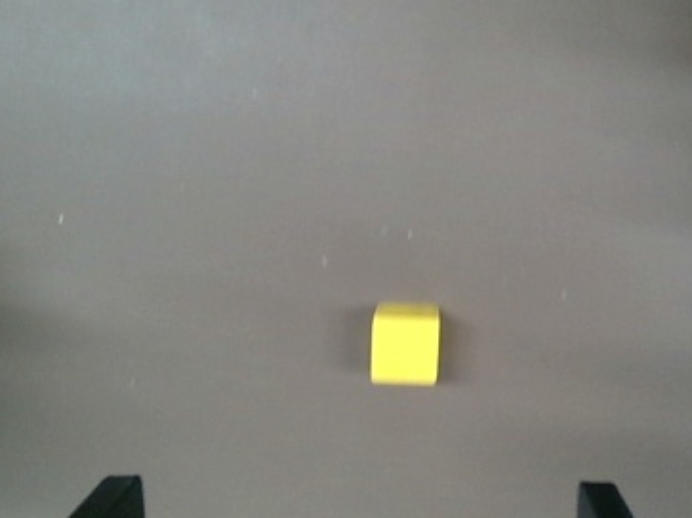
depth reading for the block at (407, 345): 55 centimetres
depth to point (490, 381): 60 centimetres
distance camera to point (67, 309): 64 centimetres
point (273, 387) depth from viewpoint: 62 centimetres
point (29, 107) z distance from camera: 62 centimetres
